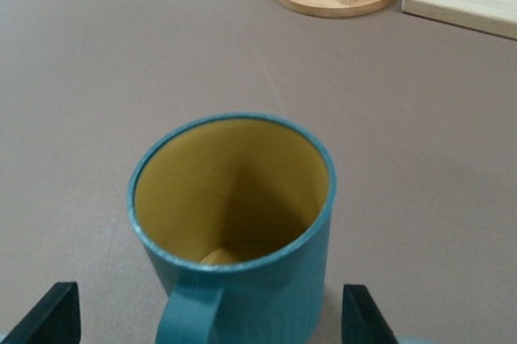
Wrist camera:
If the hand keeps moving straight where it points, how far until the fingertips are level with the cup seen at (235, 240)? 4.0 inches
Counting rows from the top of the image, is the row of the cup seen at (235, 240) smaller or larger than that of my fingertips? smaller
